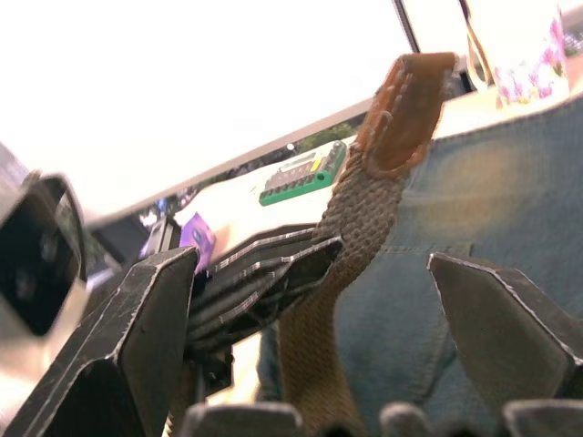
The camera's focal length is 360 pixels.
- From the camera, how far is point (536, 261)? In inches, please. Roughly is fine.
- 9 inches
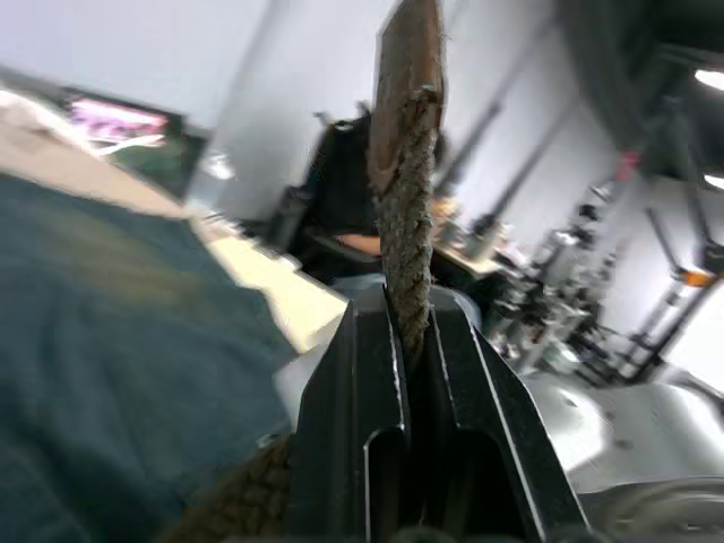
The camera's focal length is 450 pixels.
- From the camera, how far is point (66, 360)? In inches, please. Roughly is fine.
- 10 inches
